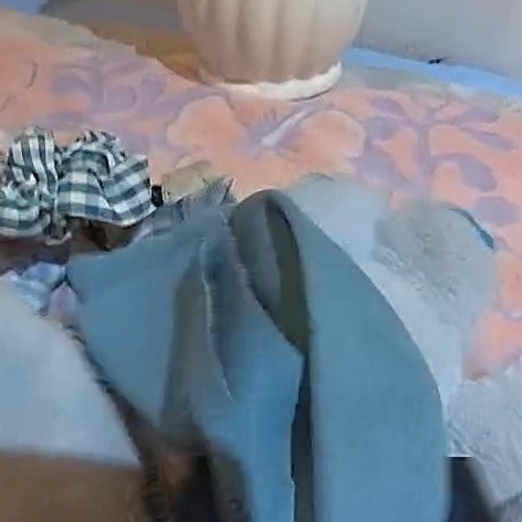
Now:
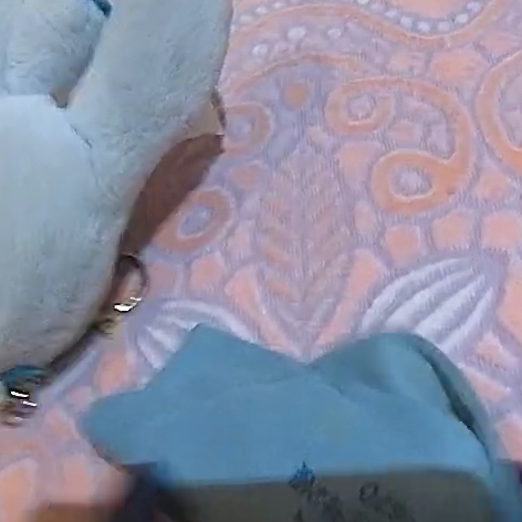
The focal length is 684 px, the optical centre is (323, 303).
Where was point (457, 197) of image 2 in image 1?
out of view
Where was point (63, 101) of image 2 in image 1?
out of view
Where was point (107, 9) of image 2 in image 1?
out of view
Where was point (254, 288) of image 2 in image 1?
out of view
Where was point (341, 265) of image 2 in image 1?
out of view
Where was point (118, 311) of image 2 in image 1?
out of view
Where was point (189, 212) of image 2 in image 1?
out of view
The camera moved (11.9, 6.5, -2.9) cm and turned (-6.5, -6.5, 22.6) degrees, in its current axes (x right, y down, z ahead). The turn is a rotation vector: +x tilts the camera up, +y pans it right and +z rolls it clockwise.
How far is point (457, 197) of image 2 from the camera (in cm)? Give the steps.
In image 1: out of view, so can't triangulate
Depth: about 16.3 cm
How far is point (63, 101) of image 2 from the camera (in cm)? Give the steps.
In image 1: out of view, so can't triangulate
Depth: about 15.4 cm
